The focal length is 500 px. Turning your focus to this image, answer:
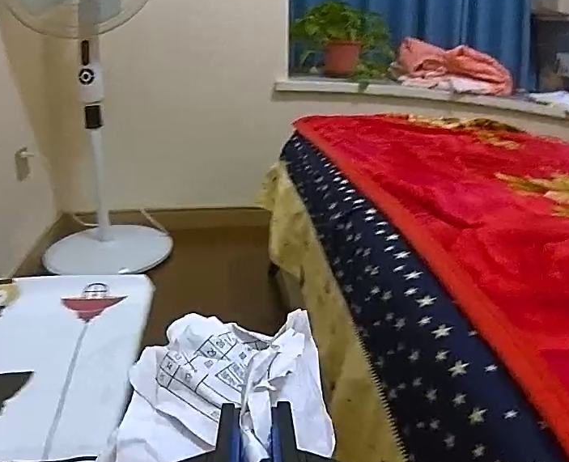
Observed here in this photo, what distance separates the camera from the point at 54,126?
1.491 m

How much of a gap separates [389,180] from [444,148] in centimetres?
29.2

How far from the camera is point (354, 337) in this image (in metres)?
0.480

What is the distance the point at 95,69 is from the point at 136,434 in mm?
1327

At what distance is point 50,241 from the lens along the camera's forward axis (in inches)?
57.75

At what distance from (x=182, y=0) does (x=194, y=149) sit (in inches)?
19.47

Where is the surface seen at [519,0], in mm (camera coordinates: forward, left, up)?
(2092, -1164, 1179)

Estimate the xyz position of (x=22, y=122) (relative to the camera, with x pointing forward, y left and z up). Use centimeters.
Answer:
(127.9, 74.7, 33.7)

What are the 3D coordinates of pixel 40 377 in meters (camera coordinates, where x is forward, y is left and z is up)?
(0.422, 0.235, -0.136)

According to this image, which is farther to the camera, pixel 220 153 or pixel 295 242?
pixel 220 153

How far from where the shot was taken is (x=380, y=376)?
0.405 meters

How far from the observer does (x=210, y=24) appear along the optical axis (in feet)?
4.797

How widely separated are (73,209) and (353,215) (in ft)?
4.278

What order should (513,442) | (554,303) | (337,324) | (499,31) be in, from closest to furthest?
1. (513,442)
2. (554,303)
3. (337,324)
4. (499,31)

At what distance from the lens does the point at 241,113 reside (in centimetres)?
158.8

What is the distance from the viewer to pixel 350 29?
1720mm

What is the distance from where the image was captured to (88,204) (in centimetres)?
160.2

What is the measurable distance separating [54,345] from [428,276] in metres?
0.377

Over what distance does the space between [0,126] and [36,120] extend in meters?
0.256

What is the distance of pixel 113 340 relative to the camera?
48.4 cm

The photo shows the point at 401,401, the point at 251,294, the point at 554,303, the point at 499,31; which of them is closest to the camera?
the point at 554,303

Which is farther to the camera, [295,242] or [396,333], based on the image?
[295,242]

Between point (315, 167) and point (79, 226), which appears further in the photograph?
point (79, 226)
